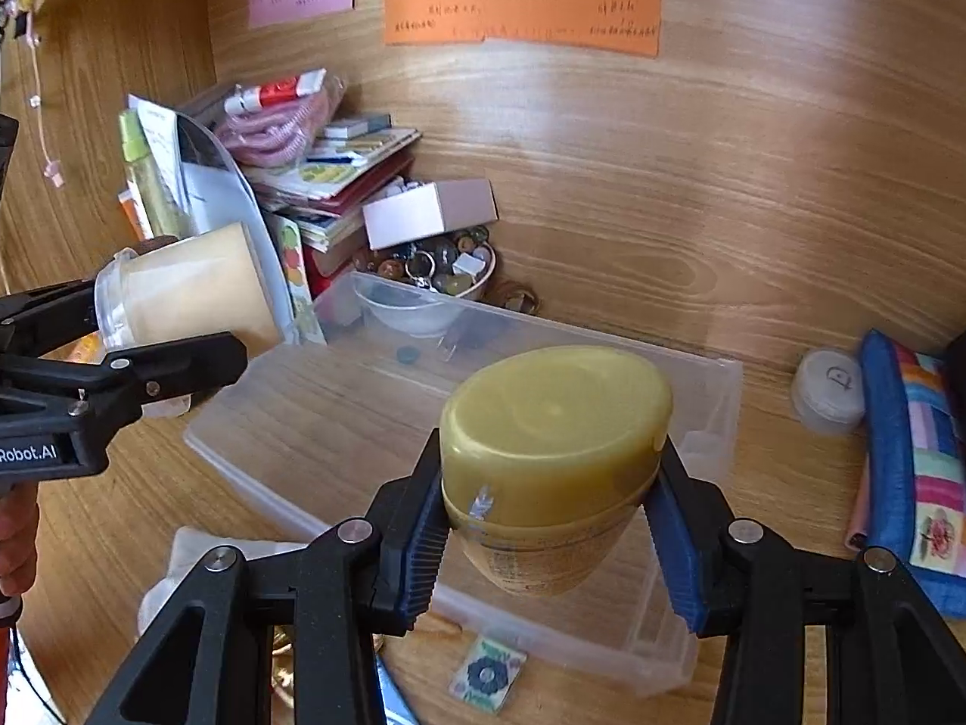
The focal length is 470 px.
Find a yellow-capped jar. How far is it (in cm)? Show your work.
Pixel: (551, 440)
Endpoints: (442, 470), (656, 470)
Size in pixels = 656 - 442 = 214 px
Real size ≈ 4.3 cm
Depth = focal length · real size / size in pixels = 470 · 4.3 / 214 = 9.4 cm
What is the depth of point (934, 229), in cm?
22.6
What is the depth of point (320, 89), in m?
0.287
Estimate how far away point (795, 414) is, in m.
0.300
